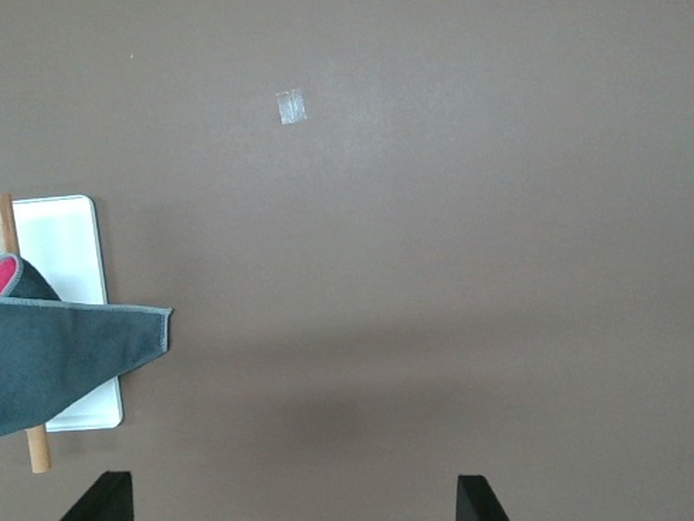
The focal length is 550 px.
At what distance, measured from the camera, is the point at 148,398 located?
0.566m

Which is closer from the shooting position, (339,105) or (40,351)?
(40,351)

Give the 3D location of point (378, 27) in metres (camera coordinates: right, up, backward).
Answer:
(0.030, 0.222, -0.529)

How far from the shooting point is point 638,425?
1.840 feet

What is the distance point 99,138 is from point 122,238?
102mm

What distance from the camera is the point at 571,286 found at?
54.9cm

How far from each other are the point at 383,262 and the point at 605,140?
0.798 feet

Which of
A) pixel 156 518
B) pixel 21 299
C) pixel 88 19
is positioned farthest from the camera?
pixel 156 518

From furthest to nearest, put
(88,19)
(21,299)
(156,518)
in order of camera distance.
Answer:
1. (156,518)
2. (88,19)
3. (21,299)

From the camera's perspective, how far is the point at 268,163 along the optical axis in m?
0.542

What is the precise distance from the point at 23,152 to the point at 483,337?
1.640ft

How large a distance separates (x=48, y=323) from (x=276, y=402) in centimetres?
23.0

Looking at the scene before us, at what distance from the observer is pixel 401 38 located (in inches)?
20.85

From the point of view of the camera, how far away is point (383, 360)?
558mm

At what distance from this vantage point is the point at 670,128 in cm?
53.4

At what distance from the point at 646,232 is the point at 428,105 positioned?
24.7 centimetres

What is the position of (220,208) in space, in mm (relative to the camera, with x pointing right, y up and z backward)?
(-127, 51, -546)

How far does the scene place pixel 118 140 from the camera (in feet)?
1.776

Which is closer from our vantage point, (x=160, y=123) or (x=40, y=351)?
(x=40, y=351)

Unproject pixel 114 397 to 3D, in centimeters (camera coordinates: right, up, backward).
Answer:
(-24.3, -14.2, -55.8)

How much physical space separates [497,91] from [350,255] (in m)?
0.211

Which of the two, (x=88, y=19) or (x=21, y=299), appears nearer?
(x=21, y=299)

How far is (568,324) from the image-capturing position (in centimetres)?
55.3
